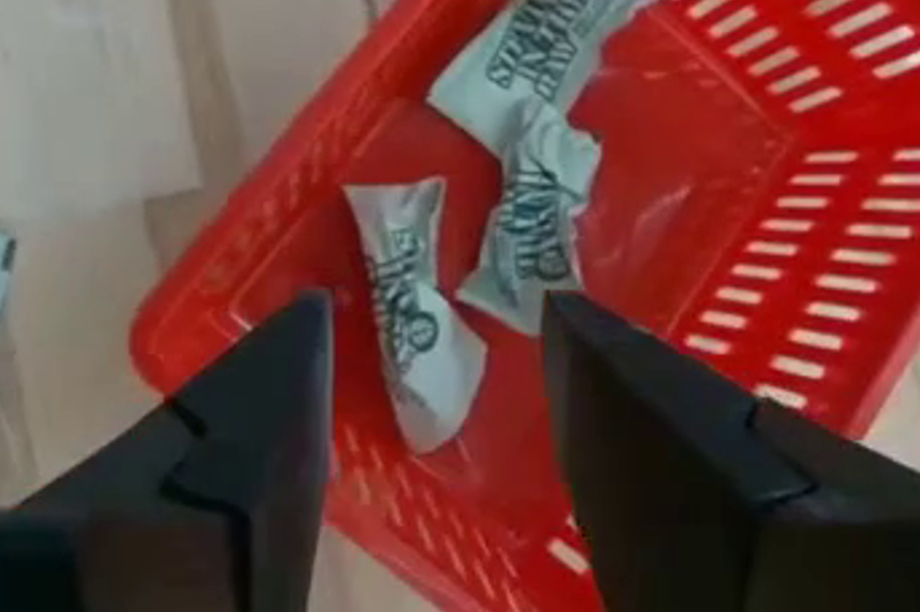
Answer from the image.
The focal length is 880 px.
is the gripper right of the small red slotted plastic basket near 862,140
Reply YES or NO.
NO
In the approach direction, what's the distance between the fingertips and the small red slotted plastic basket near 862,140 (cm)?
about 9.8 centimetres
